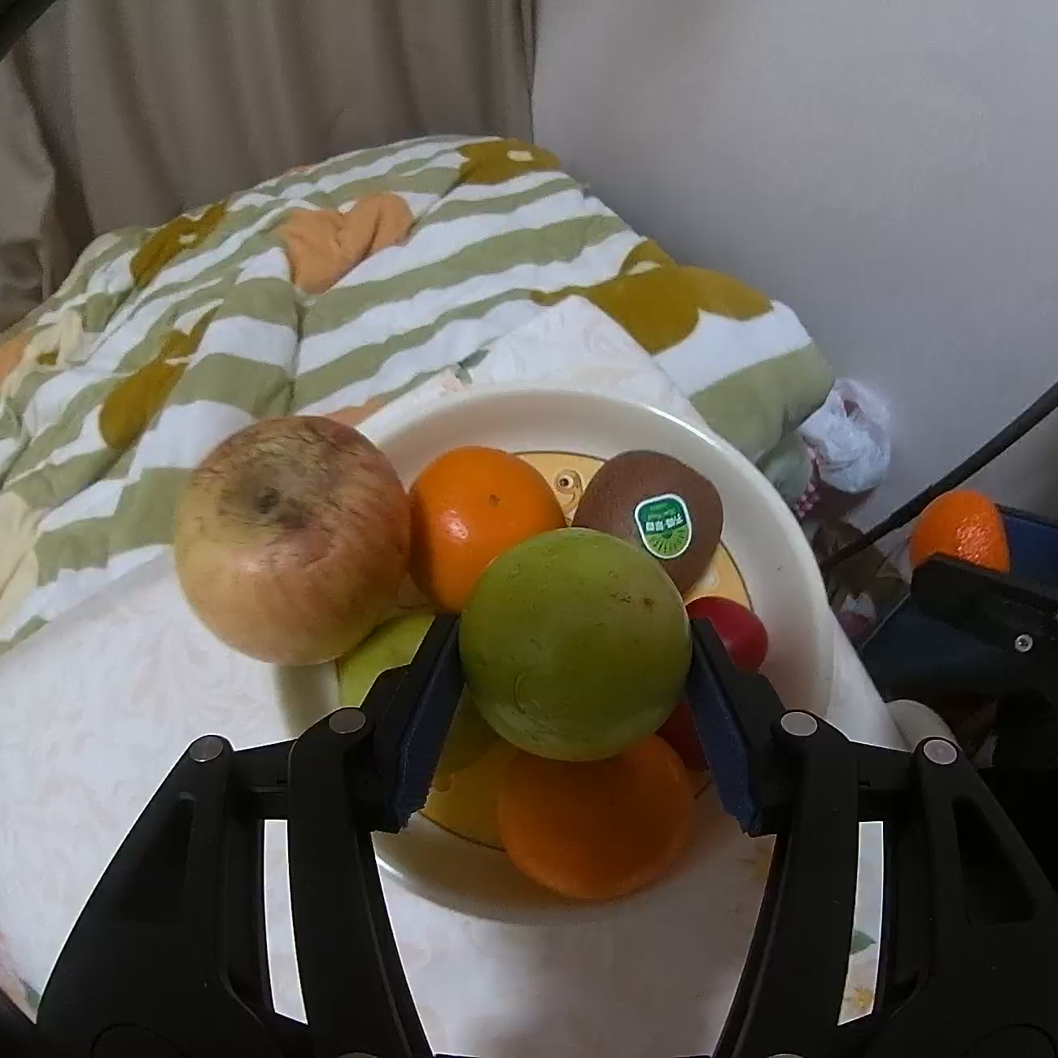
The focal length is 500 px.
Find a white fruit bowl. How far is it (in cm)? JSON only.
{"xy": [791, 536], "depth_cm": 17.7}
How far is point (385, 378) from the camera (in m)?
0.451
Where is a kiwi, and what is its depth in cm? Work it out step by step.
Pixel: (653, 517)
Opposite edges: (595, 472), (716, 549)
Size in pixels = √((716 - 595)² + (549 - 472)²) = 143 px
Actual size ≈ 5.0 cm
Depth = focal length · actual size / size in pixels = 500 · 5.0 / 143 = 17.5 cm
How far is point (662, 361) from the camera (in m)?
0.409
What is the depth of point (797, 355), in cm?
42.3
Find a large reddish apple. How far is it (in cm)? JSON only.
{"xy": [290, 541], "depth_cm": 10.2}
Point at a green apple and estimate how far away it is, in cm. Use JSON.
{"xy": [574, 644], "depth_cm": 8.6}
